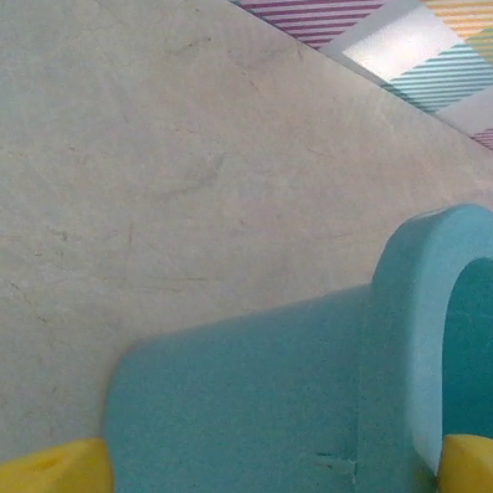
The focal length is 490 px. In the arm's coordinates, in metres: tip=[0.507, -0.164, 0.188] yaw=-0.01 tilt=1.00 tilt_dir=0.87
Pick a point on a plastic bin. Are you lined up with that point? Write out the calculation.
Plastic bin: at (272, 437)
Going straight down, the gripper lands at: (6, 432)
Error right in the picture ≈ 0.029 m
Error up in the picture ≈ 0.002 m
Picture right, in the arm's axes = (cos(yaw), sin(yaw)) = (cos(-0.01), sin(-0.01)) = (1.000, -0.010)
Picture up, in the arm's axes = (-sin(yaw), cos(yaw)) = (0.010, 1.000)
Move = error right × picture right + error up × picture up = 0.029 × (1.000, -0.010) + 0.002 × (0.010, 1.000) = (0.029, 0.002) m
New position = tip + move = (0.507, -0.164) + (0.029, 0.002) = (0.536, -0.162) m
Length of the move = √(0.029² + 0.002²) = 0.029 m
Lined up (within 0.02 m)? 0.029 ≥ 0.02, so no
